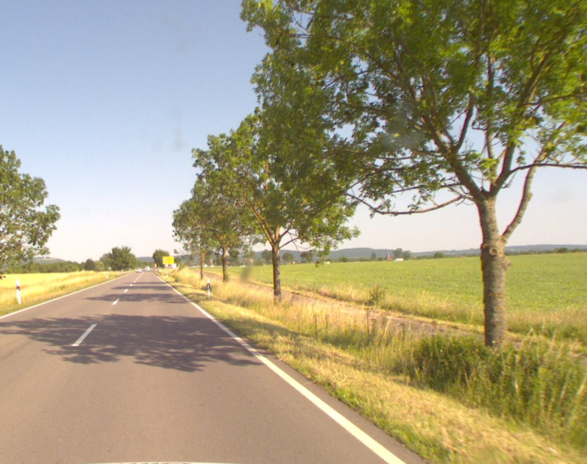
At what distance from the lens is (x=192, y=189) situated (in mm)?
34535

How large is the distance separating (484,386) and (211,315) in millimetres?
9777

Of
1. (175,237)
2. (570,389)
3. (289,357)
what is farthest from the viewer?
(175,237)

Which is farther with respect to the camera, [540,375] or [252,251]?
[252,251]

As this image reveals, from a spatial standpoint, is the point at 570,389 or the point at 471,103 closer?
the point at 570,389

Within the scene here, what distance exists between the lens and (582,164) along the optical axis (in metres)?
7.99

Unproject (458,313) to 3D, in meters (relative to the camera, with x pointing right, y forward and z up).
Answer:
(5.56, 21.23, -2.95)

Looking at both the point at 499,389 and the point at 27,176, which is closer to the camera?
the point at 499,389

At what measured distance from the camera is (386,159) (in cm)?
990

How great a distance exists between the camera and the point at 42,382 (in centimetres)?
623

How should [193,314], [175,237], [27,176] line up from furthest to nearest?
[175,237], [27,176], [193,314]

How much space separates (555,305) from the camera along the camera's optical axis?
25.4 meters

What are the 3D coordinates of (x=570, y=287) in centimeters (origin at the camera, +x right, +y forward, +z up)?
(1480, 3536, -325)

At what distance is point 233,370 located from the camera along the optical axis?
763cm

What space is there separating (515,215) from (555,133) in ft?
3.92

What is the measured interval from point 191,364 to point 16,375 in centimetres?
266

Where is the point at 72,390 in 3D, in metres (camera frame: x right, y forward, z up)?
(-2.72, 5.98, -1.95)

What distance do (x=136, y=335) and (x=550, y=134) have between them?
8094 mm

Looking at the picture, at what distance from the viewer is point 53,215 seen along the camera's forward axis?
2568 centimetres

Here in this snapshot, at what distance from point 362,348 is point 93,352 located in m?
5.75

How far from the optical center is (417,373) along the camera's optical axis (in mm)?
9120

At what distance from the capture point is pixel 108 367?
751 cm

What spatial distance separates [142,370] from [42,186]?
68.7ft
